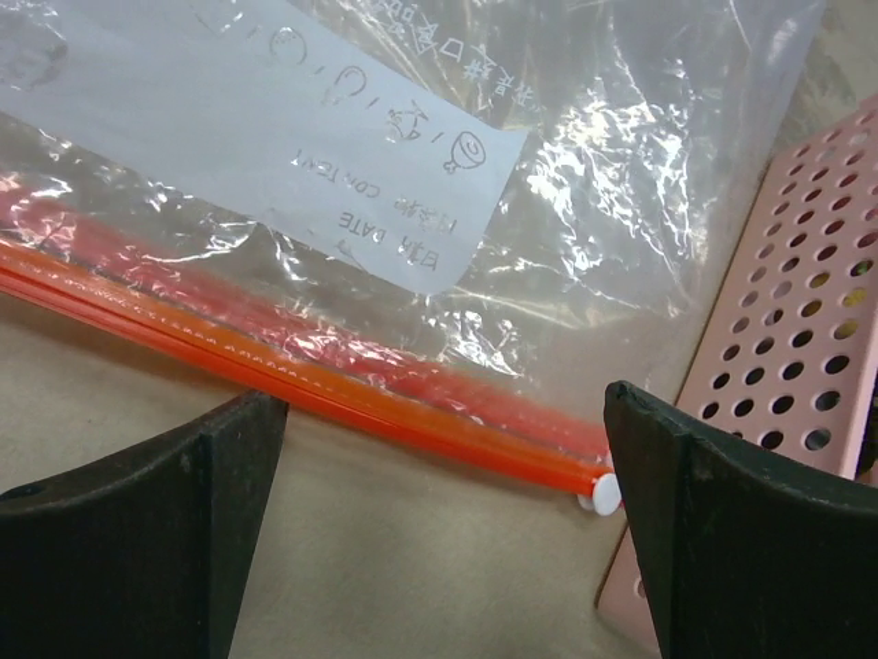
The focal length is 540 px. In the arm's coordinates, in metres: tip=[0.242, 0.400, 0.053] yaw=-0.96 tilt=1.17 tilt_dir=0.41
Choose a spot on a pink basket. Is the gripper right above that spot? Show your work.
Pink basket: at (782, 376)
Spot straight below the gripper: (413, 402)
Gap right in the picture ≈ 0.131 m
Gap up in the picture ≈ 0.011 m
Picture right, in the arm's axes = (cos(yaw), sin(yaw)) = (cos(-0.96), sin(-0.96)) = (0.574, -0.819)
Picture up, in the arm's axes = (-sin(yaw), cos(yaw)) = (0.819, 0.574)
Move = gap right × picture right + gap up × picture up = 0.131 × (0.574, -0.819) + 0.011 × (0.819, 0.574) = (0.084, -0.101) m
Goal = tip + move = (0.242, 0.400) + (0.084, -0.101) = (0.326, 0.299) m
Length of the move = √(0.084² + (-0.101)²) = 0.131 m
Lined up (within 0.02 m)? 0.131 ≥ 0.02, so no
